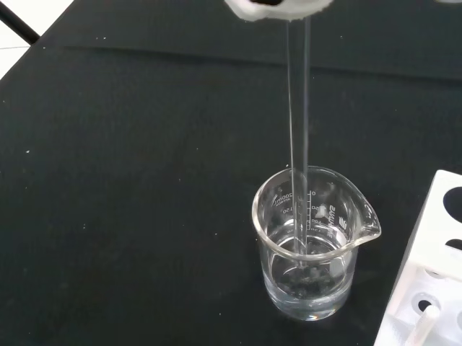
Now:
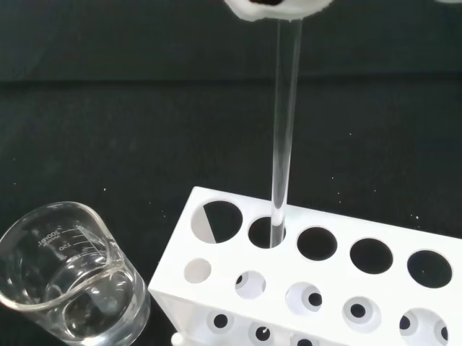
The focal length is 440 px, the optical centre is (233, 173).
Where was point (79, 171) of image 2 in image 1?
[258, 145]
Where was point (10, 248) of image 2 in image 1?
[260, 201]
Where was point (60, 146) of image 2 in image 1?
[237, 119]
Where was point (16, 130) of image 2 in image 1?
[192, 99]
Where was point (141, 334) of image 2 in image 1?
[339, 309]
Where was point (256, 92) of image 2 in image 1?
[437, 91]
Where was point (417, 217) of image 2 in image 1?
out of view
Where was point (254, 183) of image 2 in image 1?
hidden
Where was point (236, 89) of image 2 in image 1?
[414, 85]
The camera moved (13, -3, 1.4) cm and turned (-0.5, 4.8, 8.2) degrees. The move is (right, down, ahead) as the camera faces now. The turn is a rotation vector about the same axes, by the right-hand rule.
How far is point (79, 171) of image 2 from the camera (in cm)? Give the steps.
Same point in image 1: (258, 145)
Lens distortion: small
Corrected for the turn = (258, 145) rotated by (0.5, -4.8, -8.2) degrees = (217, 141)
Shift in x = 217 - 79 = 138 px
Pixels from centre = 217 - 233 = -16 px
Depth = (focal length * move right - pixels from centre * move ahead) / shift = (440 * 13 - (-16) * 1.4) / 138 = (5720 - (-22.4)) / 138 = 5742.4 / 138 = 41.6 cm
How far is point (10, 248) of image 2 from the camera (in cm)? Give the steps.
Same point in image 1: (260, 201)
Lens distortion: small
Corrected for the turn = (260, 201) rotated by (0.5, -4.8, -8.2) degrees = (227, 196)
Shift in x = 227 - 10 = 217 px
Pixels from centre = 227 - 233 = -6 px
Depth = (focal length * move right - pixels from centre * move ahead) / shift = (440 * 13 - (-6) * 1.4) / 217 = (5720 - (-8.4)) / 217 = 5728.4 / 217 = 26.4 cm
